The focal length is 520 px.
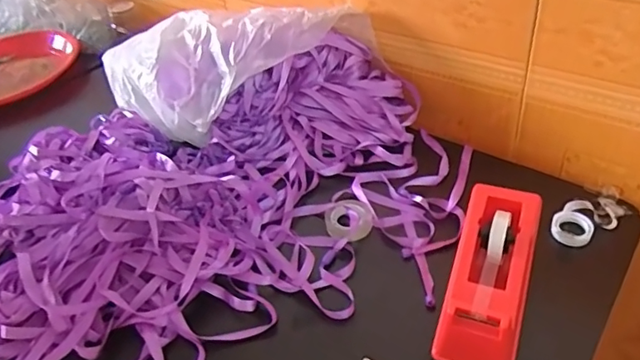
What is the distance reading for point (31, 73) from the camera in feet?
3.165

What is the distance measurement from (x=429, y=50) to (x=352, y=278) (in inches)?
11.41

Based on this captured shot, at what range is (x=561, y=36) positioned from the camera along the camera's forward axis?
51.1 cm

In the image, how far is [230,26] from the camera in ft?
2.112

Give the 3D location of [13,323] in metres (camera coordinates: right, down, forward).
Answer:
(-0.262, 0.122, 0.462)

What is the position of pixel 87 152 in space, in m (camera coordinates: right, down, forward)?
(-0.271, -0.032, 0.621)

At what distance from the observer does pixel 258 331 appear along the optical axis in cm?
46.2

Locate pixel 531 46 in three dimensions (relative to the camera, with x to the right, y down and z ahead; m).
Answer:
(0.219, -0.139, 0.532)

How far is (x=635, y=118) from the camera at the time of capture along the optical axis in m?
0.517

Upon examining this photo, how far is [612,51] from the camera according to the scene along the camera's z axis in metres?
0.489

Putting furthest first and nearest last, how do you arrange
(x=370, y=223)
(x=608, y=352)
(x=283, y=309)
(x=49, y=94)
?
(x=49, y=94) > (x=608, y=352) > (x=370, y=223) > (x=283, y=309)

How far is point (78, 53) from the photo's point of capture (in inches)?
36.50

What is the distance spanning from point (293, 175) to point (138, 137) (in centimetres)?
20.3

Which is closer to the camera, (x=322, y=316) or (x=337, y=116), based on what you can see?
(x=322, y=316)

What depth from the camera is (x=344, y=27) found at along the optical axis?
66.9cm

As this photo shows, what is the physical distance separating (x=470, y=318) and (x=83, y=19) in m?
0.959

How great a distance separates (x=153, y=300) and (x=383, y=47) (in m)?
0.391

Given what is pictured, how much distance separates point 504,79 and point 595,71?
3.70 inches

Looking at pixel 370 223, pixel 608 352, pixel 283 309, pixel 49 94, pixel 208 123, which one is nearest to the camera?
pixel 283 309

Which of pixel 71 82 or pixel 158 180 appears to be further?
pixel 71 82

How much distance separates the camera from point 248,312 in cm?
47.4

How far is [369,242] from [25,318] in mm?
319

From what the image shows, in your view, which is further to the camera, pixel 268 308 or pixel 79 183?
pixel 79 183
